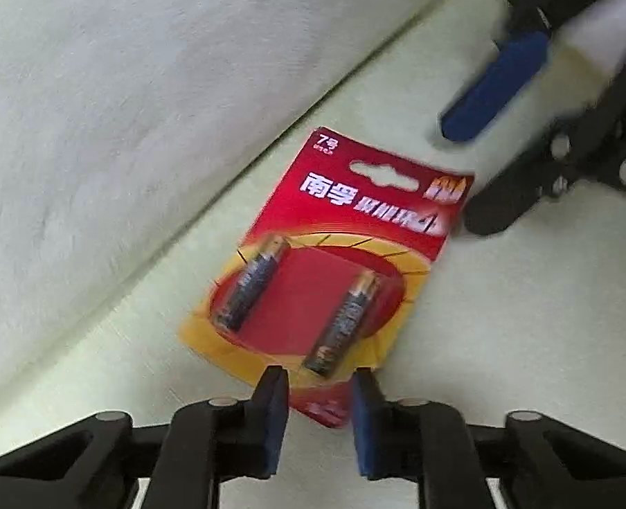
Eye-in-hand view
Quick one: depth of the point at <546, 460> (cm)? 7.4 centimetres
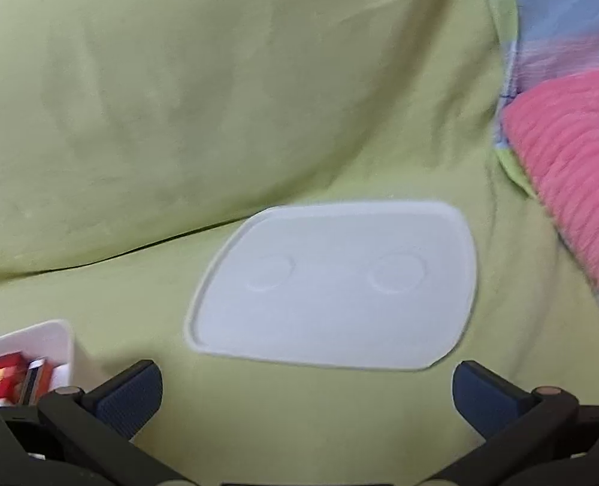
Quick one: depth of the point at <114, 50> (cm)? 45.5 centimetres
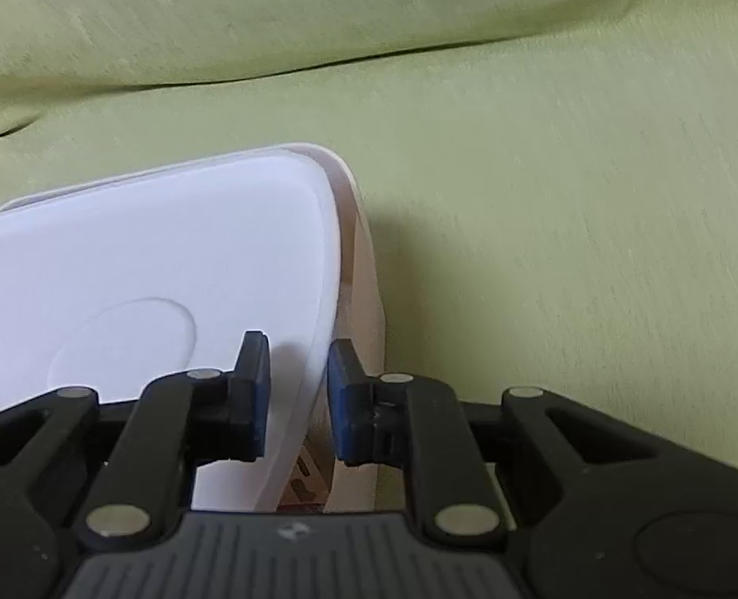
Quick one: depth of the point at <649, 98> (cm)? 41.9 centimetres
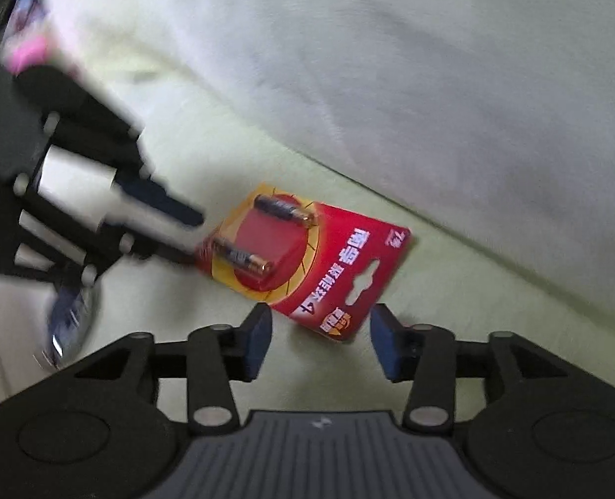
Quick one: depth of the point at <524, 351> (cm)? 7.8 centimetres
